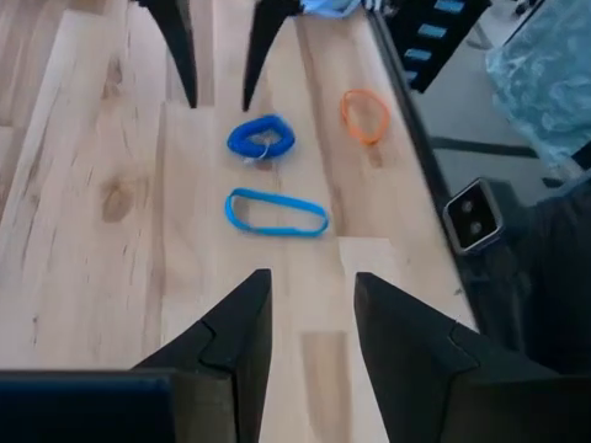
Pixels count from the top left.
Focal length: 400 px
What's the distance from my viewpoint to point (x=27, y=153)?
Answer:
around 26.2 cm
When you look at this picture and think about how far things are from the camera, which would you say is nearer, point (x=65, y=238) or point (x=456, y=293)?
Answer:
point (x=65, y=238)
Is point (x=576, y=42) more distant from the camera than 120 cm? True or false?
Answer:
true
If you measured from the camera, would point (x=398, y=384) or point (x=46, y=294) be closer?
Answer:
point (x=398, y=384)
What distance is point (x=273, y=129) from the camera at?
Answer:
around 33.4 cm
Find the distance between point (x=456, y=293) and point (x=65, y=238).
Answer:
around 27.3 cm
